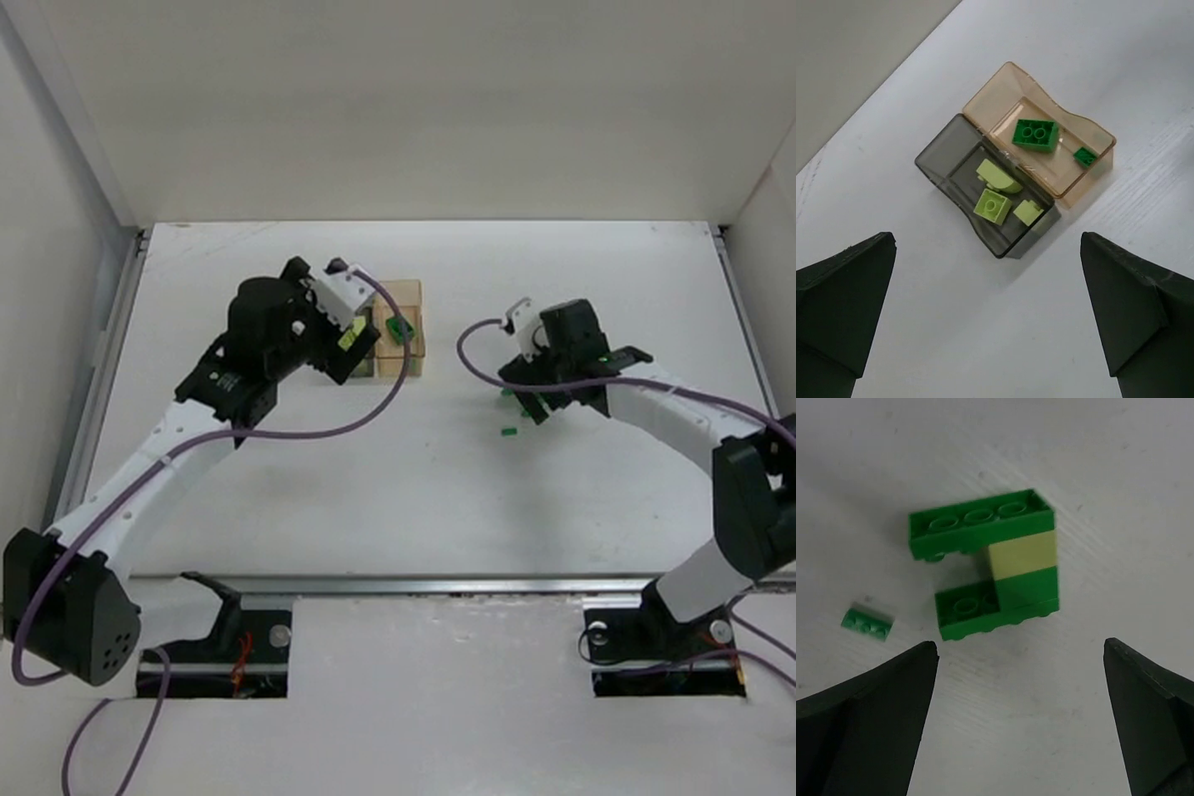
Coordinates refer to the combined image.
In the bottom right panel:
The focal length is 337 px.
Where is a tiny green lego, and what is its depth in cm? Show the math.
Pixel: (868, 624)
Endpoints: (845, 615), (888, 632)
Size in the image = √((888 - 845)² + (632 - 615)²) = 46 px
Actual size ≈ 2.3 cm
Depth = focal length × actual size / size in the image = 337 × 2.3 / 46 = 16.8 cm
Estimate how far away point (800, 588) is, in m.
0.173
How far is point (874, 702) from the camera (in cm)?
9.1
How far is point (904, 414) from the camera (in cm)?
16.4
